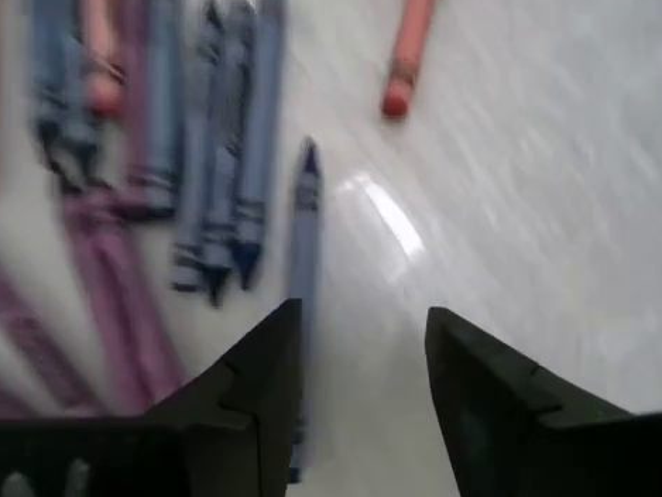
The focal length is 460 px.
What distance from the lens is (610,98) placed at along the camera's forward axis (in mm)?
151

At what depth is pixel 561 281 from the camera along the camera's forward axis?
140 millimetres

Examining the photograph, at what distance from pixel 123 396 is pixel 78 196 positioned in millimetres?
58

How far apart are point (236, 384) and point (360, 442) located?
7.8cm

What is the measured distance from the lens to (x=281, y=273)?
13.8 cm

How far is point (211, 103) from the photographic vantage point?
0.14 metres

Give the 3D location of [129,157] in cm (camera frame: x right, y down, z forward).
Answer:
(-5.9, -2.7, 13.2)

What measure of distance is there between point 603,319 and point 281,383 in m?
0.11

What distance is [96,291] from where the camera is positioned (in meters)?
0.13

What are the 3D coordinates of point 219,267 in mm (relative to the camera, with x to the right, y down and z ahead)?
(-32, 5, 131)

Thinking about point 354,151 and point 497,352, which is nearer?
point 497,352

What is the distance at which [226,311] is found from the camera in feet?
0.44

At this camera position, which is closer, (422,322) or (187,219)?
(422,322)

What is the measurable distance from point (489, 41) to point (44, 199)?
0.15m

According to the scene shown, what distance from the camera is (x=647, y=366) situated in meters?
0.14

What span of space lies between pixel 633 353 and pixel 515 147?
0.07m

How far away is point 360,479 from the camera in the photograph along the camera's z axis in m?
0.13

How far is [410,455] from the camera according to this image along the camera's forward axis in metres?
0.13

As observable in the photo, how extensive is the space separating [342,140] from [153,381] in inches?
3.56

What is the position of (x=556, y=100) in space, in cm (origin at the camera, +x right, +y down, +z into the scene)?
(7.3, -4.8, 15.1)
